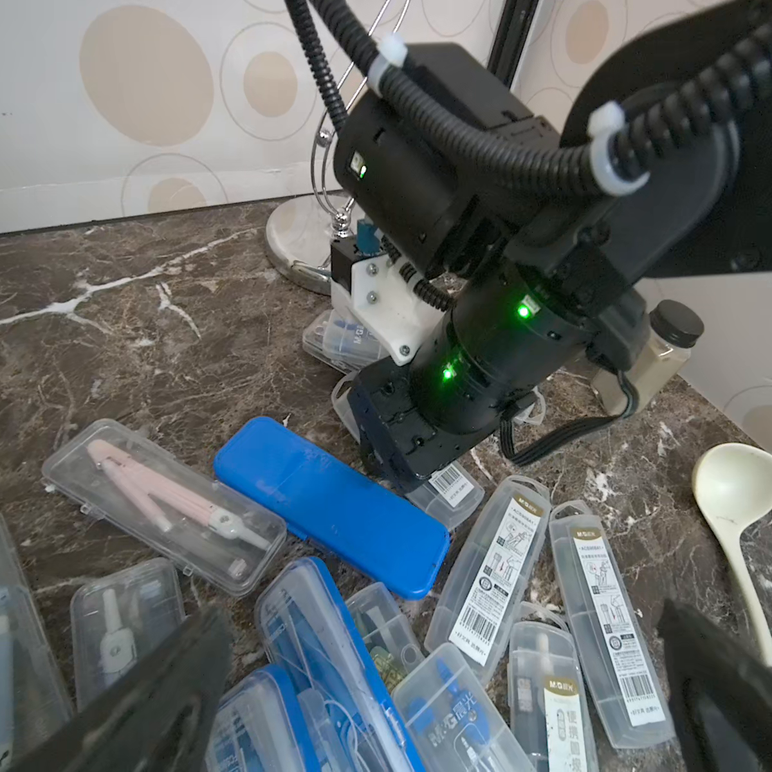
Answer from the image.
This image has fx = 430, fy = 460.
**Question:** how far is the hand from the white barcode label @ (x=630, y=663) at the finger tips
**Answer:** 23.3 centimetres

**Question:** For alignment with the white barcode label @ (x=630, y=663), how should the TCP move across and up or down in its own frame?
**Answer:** 11.6 centimetres right and 17.5 centimetres down

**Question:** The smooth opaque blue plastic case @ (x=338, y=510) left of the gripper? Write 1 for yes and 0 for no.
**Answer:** 1

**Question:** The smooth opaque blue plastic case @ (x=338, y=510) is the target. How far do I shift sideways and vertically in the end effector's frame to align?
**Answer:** 6.6 centimetres left and 10.3 centimetres down

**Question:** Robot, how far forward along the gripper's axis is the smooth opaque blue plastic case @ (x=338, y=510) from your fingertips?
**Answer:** 14.9 centimetres

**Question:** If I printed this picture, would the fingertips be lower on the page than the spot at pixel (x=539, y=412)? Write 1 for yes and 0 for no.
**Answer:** 1

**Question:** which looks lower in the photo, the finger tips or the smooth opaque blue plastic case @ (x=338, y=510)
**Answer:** the finger tips

